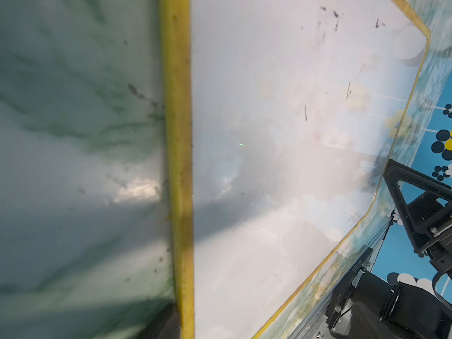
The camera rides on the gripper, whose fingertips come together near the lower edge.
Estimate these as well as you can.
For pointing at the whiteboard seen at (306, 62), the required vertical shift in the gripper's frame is up.
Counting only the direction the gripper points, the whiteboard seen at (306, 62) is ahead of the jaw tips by 51 millimeters.
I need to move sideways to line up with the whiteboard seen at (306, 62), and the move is 20 millimeters to the right.
